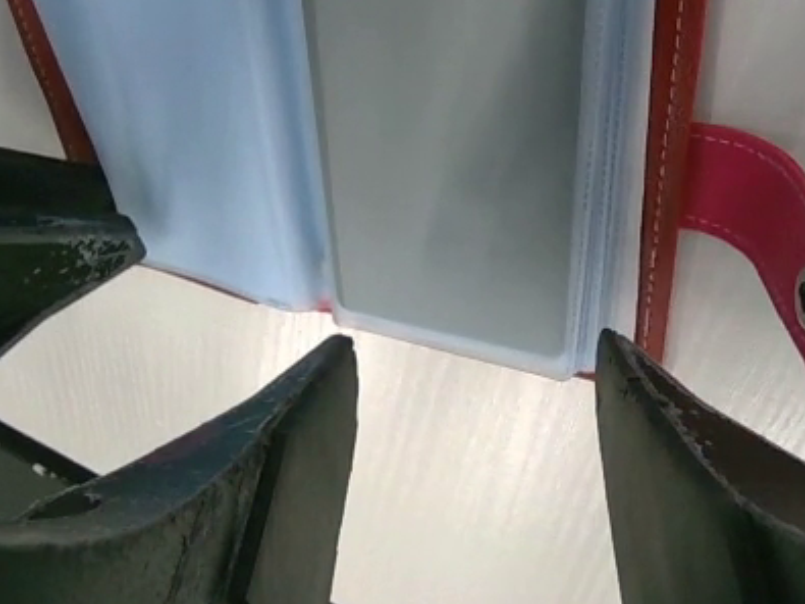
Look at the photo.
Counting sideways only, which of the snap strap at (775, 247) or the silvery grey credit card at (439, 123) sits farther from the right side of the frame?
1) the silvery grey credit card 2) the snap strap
1

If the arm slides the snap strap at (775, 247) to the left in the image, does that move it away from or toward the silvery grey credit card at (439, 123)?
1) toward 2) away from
1

